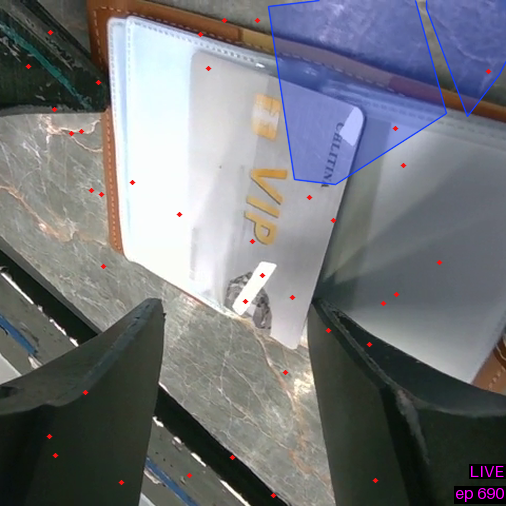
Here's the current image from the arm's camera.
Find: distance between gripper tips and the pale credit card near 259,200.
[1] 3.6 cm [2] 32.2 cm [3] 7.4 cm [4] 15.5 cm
1
